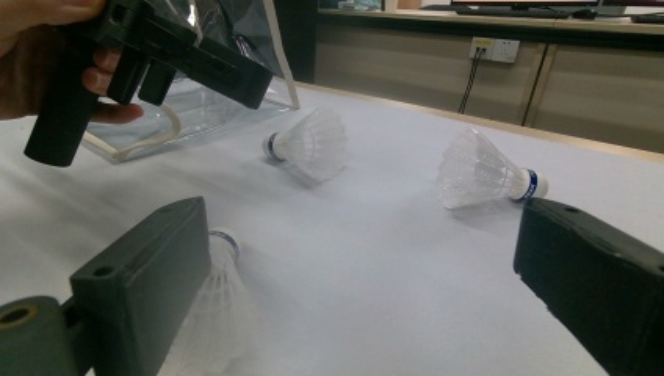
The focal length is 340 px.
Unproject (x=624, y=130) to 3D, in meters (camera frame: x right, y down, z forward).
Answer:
(1.027, -0.203, 1.181)

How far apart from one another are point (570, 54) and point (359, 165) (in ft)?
4.207

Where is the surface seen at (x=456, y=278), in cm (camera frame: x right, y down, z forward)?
(7.4, 5.3, 20.0)

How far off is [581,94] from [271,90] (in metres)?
1.253

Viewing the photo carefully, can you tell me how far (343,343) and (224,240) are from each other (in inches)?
3.75

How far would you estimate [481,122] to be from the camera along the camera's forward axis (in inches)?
19.43

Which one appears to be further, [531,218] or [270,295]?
[270,295]

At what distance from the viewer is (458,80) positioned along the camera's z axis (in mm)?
1447

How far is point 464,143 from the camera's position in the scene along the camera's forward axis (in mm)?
263

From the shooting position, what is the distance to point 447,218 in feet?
0.827

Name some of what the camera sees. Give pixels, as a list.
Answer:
- clear plastic bag [204, 102]

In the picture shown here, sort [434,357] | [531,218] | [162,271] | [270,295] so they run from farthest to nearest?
[270,295] > [434,357] > [531,218] > [162,271]

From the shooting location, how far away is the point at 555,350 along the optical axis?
16.0cm

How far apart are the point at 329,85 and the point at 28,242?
176.0 centimetres

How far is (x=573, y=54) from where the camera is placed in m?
1.192

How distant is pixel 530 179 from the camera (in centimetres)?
25.5

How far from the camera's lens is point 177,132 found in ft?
1.170

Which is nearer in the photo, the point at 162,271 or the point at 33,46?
the point at 162,271
